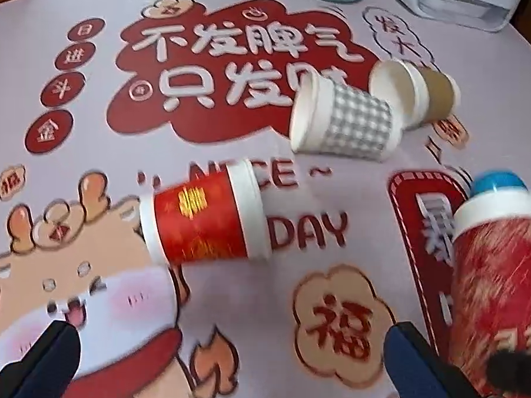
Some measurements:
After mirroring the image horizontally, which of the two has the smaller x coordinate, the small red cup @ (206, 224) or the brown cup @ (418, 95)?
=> The brown cup
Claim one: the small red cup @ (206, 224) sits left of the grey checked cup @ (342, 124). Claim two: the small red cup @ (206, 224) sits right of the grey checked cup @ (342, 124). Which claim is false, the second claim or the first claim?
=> The second claim
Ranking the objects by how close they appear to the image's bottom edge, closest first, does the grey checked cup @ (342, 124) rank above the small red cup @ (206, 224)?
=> No
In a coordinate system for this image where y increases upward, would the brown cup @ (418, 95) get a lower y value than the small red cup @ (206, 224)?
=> No
